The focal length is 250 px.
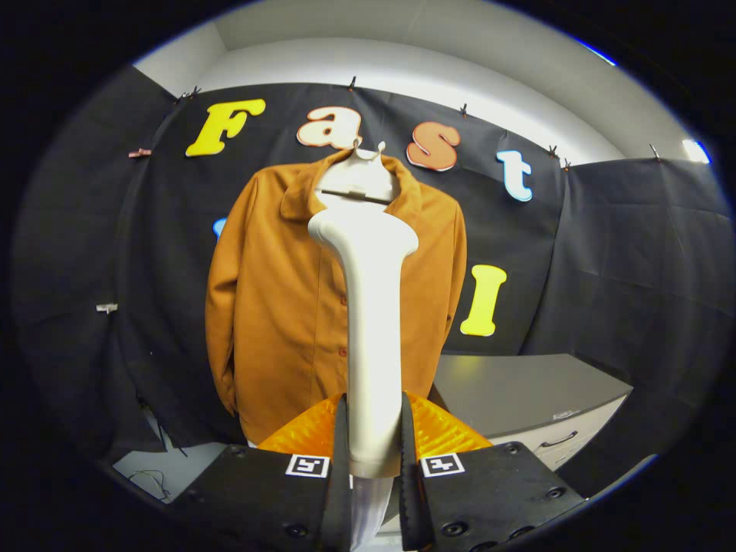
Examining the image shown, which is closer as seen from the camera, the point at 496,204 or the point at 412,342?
the point at 412,342

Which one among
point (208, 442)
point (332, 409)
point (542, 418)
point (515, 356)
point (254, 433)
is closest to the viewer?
point (332, 409)

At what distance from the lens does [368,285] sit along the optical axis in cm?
13.4

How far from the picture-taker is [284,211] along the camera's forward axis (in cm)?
38.3

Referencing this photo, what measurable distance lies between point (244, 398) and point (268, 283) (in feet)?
0.825

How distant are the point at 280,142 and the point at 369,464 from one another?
961mm

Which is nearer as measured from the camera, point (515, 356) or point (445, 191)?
point (515, 356)

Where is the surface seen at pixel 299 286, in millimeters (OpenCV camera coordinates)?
(-111, 18, 394)

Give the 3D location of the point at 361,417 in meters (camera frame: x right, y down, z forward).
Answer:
(-0.004, 0.080, 0.106)

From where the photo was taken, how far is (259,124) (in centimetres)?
69.9

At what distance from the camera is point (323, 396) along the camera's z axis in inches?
15.79

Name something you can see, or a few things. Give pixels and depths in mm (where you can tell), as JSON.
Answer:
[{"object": "white hanger", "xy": [357, 183]}, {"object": "brown shirt", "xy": [279, 307], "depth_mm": 388}, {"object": "grey cabinet", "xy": [532, 395], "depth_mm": 348}, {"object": "white garment steamer", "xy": [371, 323], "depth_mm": 127}, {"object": "black cloth wall", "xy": [609, 254]}]

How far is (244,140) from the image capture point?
0.697 metres

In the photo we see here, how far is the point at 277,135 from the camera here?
0.721 meters

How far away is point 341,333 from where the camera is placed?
40.2 cm

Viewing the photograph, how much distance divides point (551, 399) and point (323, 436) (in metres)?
0.482

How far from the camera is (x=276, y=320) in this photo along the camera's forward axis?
0.387 metres

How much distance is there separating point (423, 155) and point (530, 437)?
3.211 ft
